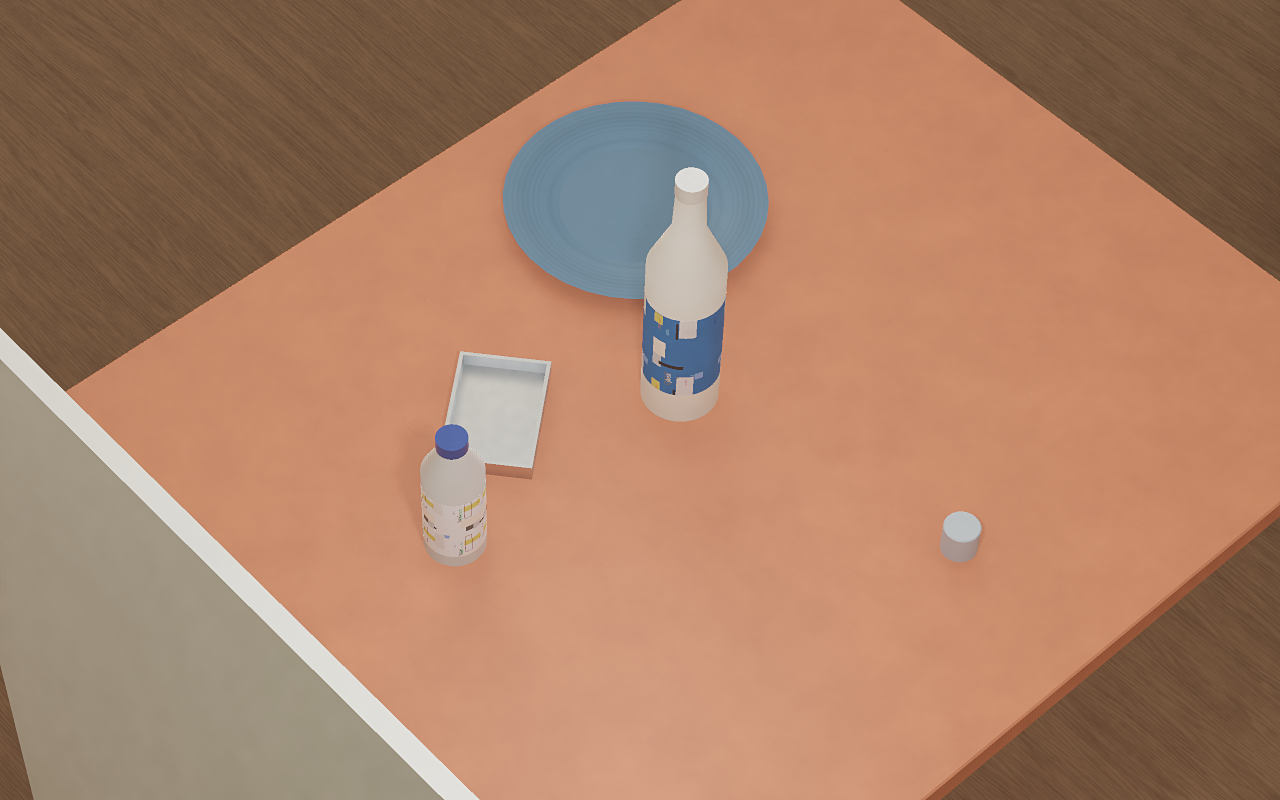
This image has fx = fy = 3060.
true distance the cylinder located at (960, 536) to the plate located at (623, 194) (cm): 54
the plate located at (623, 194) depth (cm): 311
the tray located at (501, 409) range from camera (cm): 293
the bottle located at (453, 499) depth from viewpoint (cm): 274
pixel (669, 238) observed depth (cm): 277
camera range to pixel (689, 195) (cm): 271
